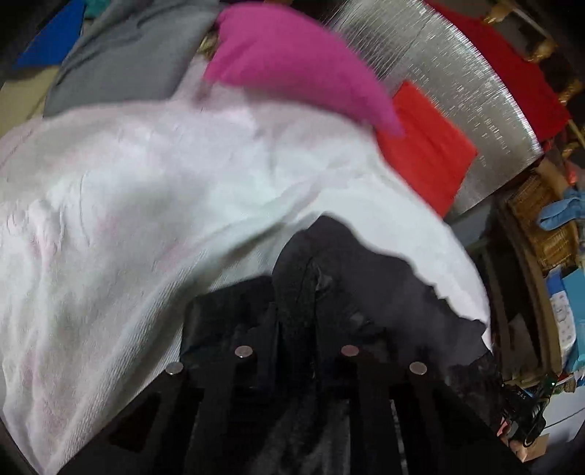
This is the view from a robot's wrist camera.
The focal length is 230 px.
Input: Which of these two is further from the camera: point [373, 142], point [458, 147]?
(a) point [373, 142]
(b) point [458, 147]
Output: b
Input: between point [454, 152] and point [242, 239] which is further from camera
(a) point [242, 239]
(b) point [454, 152]
Output: b
Input: does point [436, 132] exceed 40 cm in distance from the camera
(a) No
(b) Yes
Output: b
